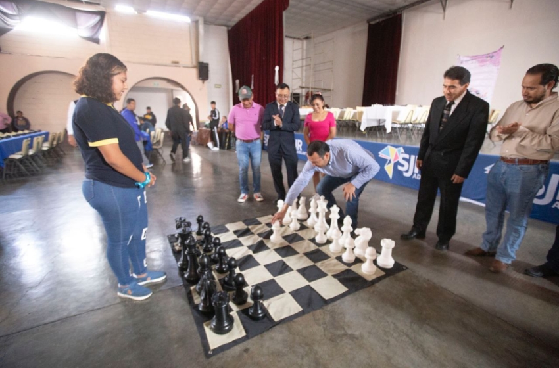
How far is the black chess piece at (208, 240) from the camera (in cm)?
204.2
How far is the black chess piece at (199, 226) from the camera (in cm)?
229.1
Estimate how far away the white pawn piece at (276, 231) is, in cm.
218.0
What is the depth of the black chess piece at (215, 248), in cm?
189.7
